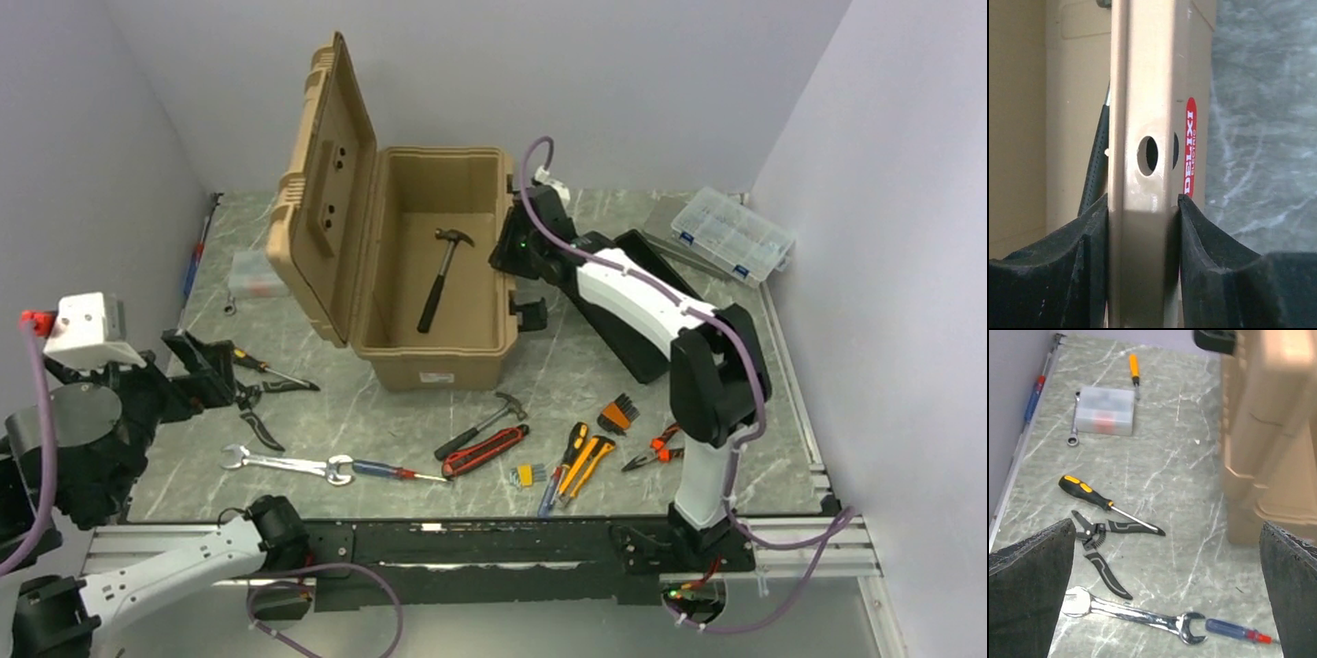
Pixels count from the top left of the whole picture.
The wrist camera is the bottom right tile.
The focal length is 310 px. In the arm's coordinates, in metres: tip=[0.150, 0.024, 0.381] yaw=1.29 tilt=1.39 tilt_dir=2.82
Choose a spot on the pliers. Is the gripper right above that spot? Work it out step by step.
Pliers: at (1105, 572)
Going straight down, the gripper lands at: (1128, 613)
Gap right in the image ≈ -0.041 m
Gap up in the image ≈ 0.059 m
Image right, in the arm's axes = (cos(yaw), sin(yaw)) = (cos(1.29), sin(1.29)) = (0.277, 0.961)
Image up, in the arm's axes = (-sin(yaw), cos(yaw)) = (-0.961, 0.277)
Move = gap right × image right + gap up × image up = -0.041 × (0.277, 0.961) + 0.059 × (-0.961, 0.277) = (-0.068, -0.023) m
New position = tip + move = (0.150, 0.024) + (-0.068, -0.023) = (0.082, 0.001) m
Distance to move = √((-0.068)² + (-0.023)²) = 0.072 m
Lined up (within 0.02 m)? 0.072 ≥ 0.02, so no
